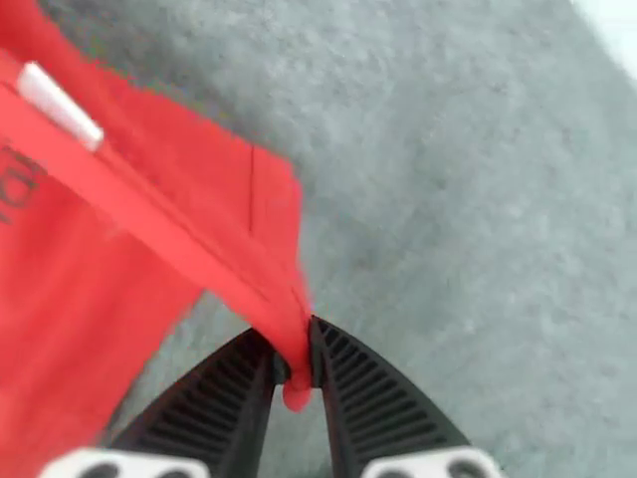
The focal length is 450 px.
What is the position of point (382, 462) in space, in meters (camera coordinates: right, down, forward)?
(0.009, 0.038, 0.077)

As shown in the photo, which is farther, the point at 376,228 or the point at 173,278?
the point at 376,228

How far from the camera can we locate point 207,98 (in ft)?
0.67

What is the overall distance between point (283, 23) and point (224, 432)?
0.19m

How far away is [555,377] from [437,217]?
15.5 centimetres

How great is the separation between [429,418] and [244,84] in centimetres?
17.1

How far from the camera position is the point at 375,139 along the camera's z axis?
0.23 metres

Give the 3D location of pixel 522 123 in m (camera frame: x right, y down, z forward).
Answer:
(0.118, -0.070, 0.272)

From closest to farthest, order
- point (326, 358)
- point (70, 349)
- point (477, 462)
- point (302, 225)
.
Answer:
point (477, 462), point (326, 358), point (70, 349), point (302, 225)

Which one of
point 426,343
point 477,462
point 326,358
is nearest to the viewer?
point 477,462

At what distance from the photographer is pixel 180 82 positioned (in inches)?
7.83

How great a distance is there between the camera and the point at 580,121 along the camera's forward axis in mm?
290

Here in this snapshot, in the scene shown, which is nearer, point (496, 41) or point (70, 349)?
point (70, 349)

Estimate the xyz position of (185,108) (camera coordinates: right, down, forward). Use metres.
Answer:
(-0.062, -0.058, 0.199)

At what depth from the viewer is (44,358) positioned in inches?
6.58

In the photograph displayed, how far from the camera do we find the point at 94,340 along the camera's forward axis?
175mm

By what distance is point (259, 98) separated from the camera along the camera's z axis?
21.1cm

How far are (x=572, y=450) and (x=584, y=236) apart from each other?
0.516 ft

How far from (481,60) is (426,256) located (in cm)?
11.6

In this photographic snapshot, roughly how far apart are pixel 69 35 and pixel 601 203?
32.2 centimetres

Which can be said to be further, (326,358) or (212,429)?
(326,358)

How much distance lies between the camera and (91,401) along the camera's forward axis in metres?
0.18

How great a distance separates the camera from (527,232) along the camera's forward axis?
0.928 feet
